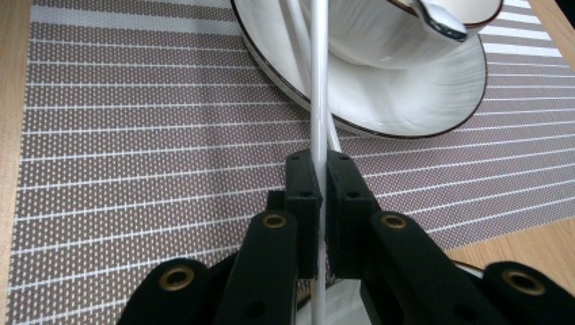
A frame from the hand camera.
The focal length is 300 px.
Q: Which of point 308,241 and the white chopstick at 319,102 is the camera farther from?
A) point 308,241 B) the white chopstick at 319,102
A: B)
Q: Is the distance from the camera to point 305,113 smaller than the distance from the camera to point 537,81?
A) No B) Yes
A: B)
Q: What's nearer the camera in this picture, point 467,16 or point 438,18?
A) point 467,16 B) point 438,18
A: B)
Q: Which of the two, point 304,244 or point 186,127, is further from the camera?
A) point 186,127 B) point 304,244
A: A)
